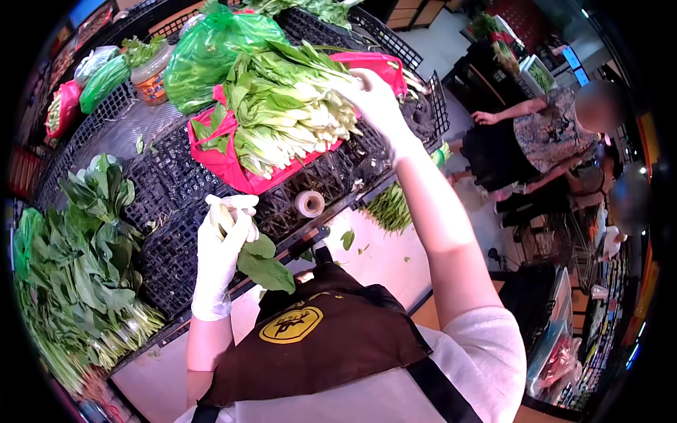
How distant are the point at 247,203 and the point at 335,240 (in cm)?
111.9

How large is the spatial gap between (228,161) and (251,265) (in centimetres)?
23.8

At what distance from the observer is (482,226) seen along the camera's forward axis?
172.0 cm

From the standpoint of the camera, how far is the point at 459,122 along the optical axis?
6.003 feet

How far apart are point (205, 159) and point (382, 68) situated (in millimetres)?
526

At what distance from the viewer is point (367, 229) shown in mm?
1393

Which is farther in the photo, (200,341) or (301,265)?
(301,265)

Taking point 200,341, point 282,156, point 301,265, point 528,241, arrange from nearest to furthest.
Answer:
point 200,341, point 282,156, point 301,265, point 528,241

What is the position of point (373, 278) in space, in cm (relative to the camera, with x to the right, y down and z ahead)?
(24.4, 42.8, 132.4)

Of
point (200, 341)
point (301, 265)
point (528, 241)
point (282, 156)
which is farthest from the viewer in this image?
point (528, 241)

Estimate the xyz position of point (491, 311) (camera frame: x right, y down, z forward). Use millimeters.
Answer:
(175, 111, 176)

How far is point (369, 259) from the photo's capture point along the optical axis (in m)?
1.35

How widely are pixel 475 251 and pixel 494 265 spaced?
182.1cm

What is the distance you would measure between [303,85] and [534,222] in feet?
9.00

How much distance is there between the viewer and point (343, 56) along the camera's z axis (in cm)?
46.9

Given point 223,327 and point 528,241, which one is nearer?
point 223,327

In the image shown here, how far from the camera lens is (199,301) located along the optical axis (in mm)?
223

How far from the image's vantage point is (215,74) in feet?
1.09

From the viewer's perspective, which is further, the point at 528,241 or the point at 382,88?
the point at 528,241

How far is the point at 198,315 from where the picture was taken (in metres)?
0.22

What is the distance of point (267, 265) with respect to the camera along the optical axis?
11.92 inches

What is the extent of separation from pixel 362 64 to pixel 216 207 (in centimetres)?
56.5

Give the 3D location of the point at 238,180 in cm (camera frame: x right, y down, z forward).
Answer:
(-20.6, -6.8, 43.0)
